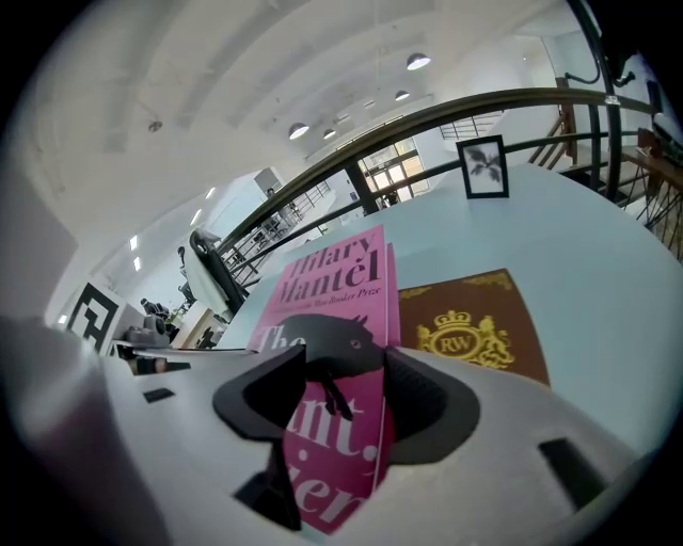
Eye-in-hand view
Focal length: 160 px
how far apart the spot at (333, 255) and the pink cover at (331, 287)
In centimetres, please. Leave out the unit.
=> 4.0
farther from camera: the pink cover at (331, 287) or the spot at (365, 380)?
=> pink cover at (331, 287)
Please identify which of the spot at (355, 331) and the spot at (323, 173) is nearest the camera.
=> spot at (355, 331)
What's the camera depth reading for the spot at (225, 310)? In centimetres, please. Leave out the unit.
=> 80.8
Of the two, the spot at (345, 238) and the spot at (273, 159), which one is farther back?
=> spot at (273, 159)
